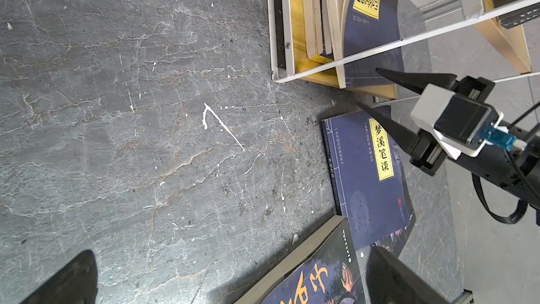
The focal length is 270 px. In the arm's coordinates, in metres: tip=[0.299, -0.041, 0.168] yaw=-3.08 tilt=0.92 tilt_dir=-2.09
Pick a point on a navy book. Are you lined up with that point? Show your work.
Navy book: pixel (365, 162)
Where the gripper would land if it went straight down: (114, 225)
Error right in the image ~ 0.351 m
Error up in the image ~ 0.064 m
Image right, in the arm's axes = (cos(yaw), sin(yaw)) = (cos(-3.08), sin(-3.08)) = (-0.998, -0.062)
Image up, in the arm's axes = (-sin(yaw), cos(yaw)) = (0.062, -0.998)
Move = error right * image right + error up * image up = 0.351 * (-0.998, -0.062) + 0.064 * (0.062, -0.998) = (-0.346, -0.086) m
Goal = tip + move = (0.299, -0.041) + (-0.346, -0.086) = (-0.047, -0.127) m
Length of the move = sqrt((-0.346)**2 + (-0.086)**2) = 0.357 m
Lined up (within 0.02 m)? 0.357 >= 0.02, so no
